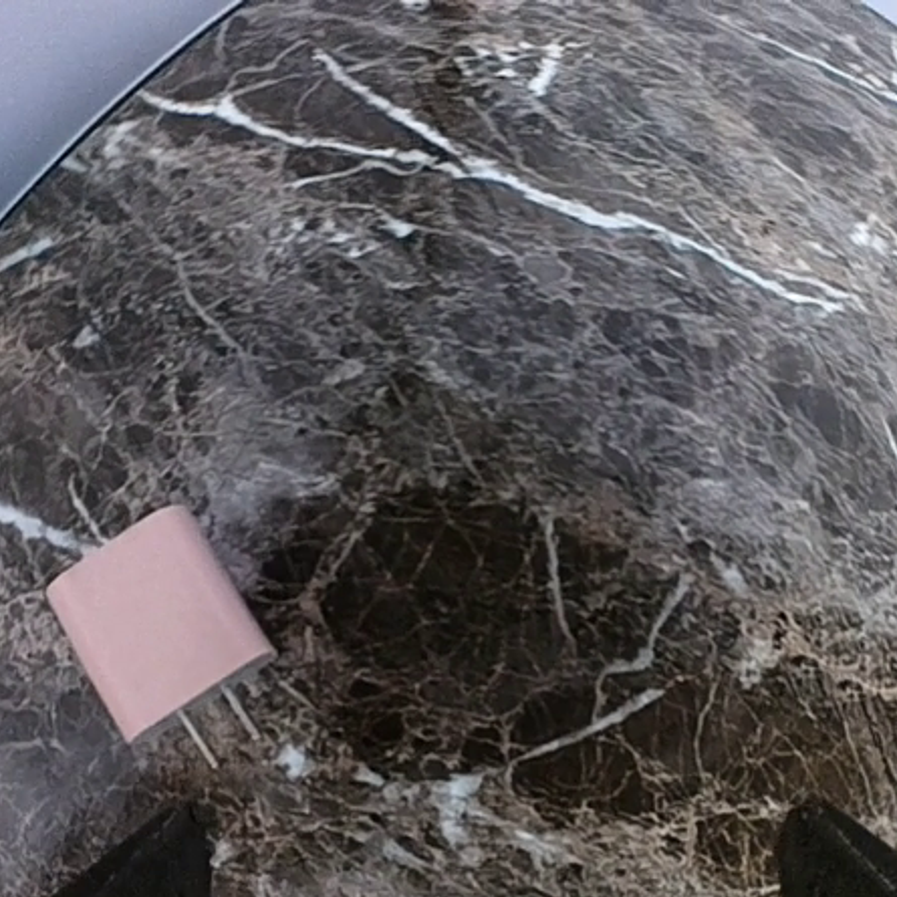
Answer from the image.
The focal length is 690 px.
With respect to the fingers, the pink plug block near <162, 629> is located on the left.
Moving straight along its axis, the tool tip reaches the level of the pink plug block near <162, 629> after 5 cm.
